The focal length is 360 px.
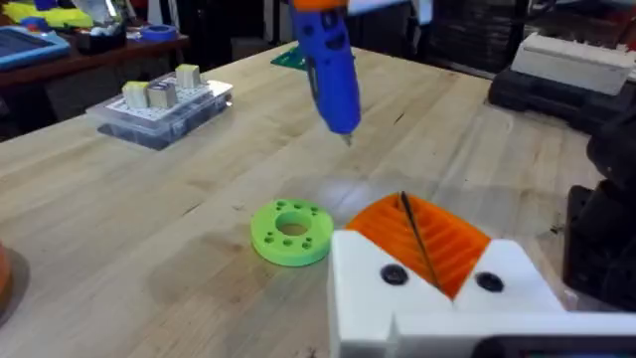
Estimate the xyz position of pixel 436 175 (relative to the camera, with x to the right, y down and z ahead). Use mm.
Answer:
(173, -10, 514)

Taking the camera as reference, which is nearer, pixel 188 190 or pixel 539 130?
pixel 188 190

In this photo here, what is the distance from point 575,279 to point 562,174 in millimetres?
239

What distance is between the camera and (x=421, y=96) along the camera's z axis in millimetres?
743

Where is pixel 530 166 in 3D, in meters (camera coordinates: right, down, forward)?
(0.327, -0.025, 0.550)

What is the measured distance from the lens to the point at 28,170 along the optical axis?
0.465 metres

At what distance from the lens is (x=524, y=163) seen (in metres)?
0.555

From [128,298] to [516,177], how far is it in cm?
51.1

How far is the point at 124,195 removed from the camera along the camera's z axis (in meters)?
0.437

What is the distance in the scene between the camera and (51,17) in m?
1.349

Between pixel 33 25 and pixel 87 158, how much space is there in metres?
1.063

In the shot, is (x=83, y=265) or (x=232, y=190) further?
(x=232, y=190)

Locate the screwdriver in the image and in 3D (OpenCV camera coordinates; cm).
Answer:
(333,69), at (1.5, -9.4, 30.0)

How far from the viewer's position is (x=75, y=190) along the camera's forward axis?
44.0 cm

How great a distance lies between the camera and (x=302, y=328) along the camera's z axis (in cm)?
31.1

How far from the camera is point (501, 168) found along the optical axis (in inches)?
21.25

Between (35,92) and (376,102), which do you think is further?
(35,92)

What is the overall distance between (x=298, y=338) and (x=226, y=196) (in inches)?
8.19
